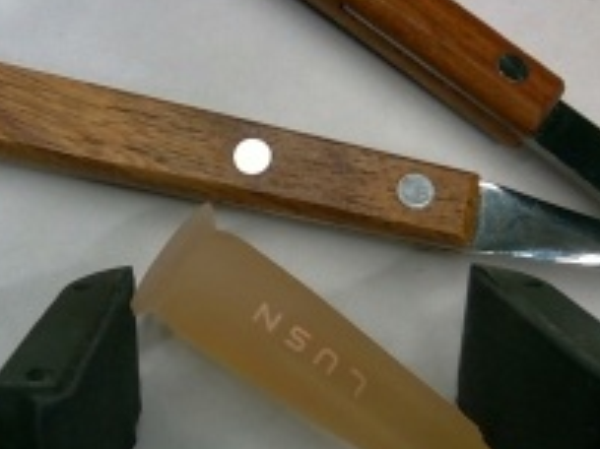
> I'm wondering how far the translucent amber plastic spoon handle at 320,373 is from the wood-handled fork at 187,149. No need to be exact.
approx 4 cm
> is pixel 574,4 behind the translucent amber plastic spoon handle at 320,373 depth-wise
Yes
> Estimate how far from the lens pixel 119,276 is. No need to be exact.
9 cm.
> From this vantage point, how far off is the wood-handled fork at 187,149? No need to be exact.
About 10 cm.
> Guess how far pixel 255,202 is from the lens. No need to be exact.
Looks like 11 cm.
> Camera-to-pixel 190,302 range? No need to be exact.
Looks like 9 cm.
